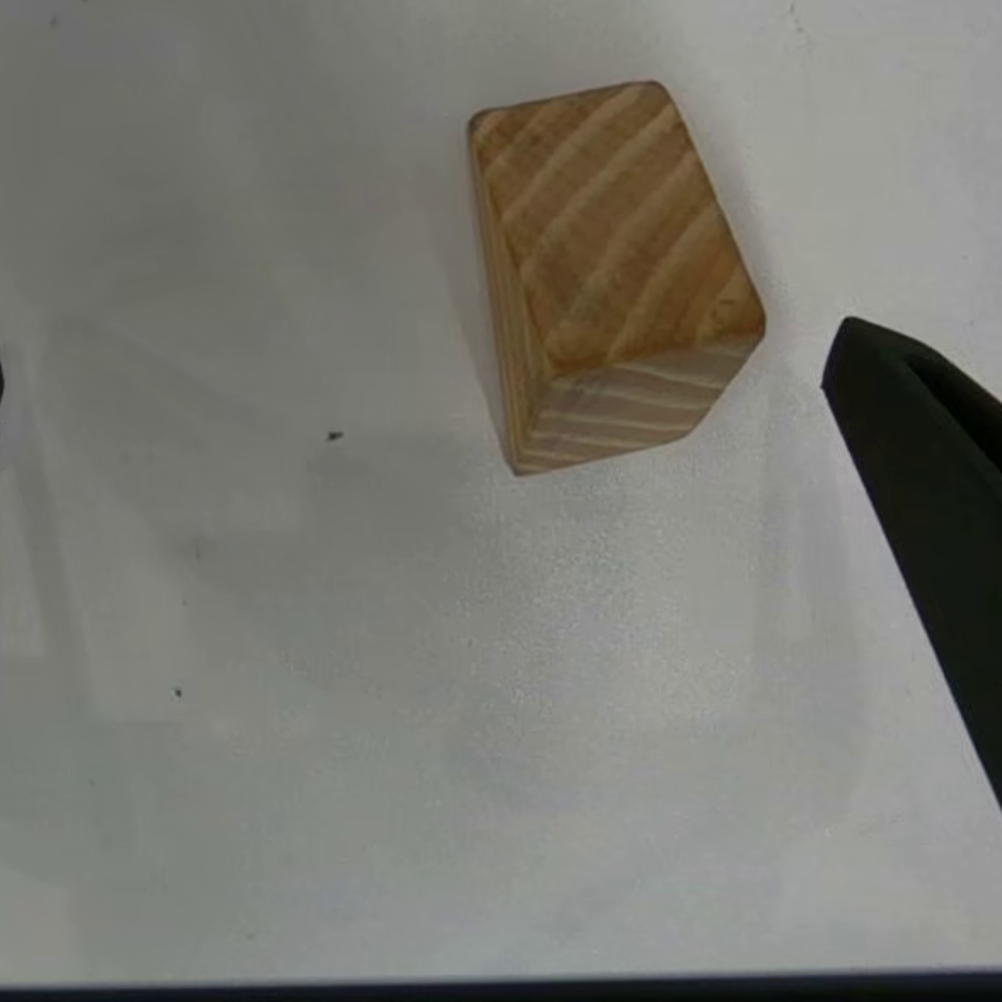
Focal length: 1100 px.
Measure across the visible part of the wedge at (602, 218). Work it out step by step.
Real size: about 4.6 cm
Opposite edges: (577, 92), (647, 446)
Size in pixels = sqrt((647 - 577)^2 + (446 - 92)^2) = 361 px
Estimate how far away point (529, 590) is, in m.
0.157
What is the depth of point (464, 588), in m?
0.156
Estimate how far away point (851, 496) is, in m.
0.161
